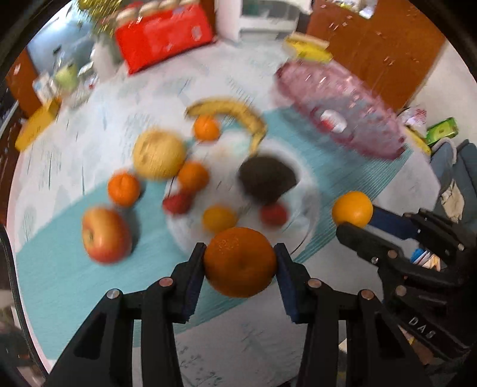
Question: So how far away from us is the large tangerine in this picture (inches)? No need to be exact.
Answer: 4 inches

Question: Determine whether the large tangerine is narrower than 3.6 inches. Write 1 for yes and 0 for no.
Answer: 1

